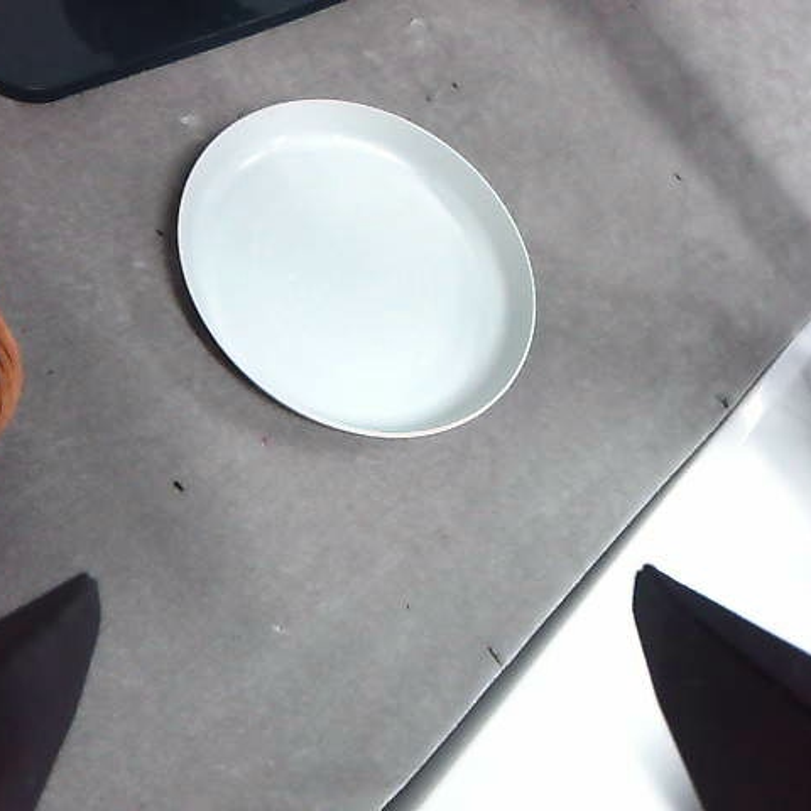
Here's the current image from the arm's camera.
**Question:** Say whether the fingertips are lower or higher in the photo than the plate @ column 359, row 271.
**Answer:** lower

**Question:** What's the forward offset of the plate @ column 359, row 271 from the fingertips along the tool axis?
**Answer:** 28.7 cm

